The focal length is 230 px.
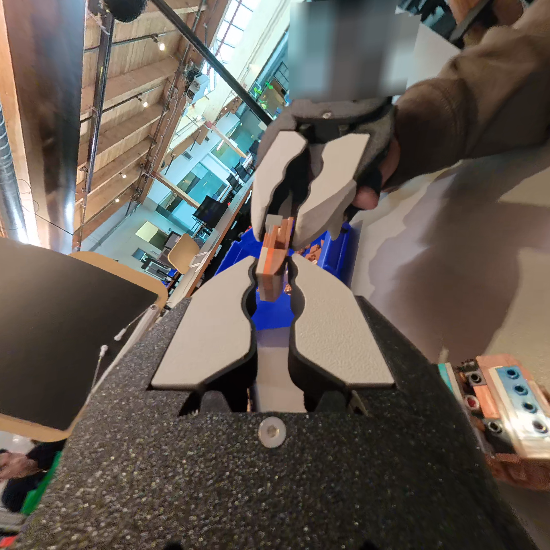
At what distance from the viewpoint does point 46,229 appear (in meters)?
3.868

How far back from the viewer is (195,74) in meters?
4.965

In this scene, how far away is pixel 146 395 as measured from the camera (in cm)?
6.0

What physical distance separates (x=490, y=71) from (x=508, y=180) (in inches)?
3.92

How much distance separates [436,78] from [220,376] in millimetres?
293

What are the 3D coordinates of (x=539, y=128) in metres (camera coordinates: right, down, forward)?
(0.237, -0.131, 0.206)

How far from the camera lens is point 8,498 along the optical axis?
1.865 m

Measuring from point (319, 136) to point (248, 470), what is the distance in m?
0.203

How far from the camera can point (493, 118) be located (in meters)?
0.201

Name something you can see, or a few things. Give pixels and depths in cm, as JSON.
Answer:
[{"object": "small brown brick assembly", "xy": [269, 278], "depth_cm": 11.5}, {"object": "blue bin", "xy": [336, 256], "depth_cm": 32.4}, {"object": "white table", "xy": [446, 267], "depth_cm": 22.6}]

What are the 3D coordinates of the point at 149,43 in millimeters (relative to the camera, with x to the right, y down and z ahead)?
(-2273, -4199, 4194)

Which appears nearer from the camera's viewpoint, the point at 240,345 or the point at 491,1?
the point at 240,345

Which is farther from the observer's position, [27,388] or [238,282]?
[27,388]

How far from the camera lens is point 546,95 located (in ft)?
0.624

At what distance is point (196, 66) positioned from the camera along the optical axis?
4951 mm

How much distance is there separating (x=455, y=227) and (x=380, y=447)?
27.3cm

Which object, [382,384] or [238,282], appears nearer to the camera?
[382,384]

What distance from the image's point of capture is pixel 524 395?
115 mm
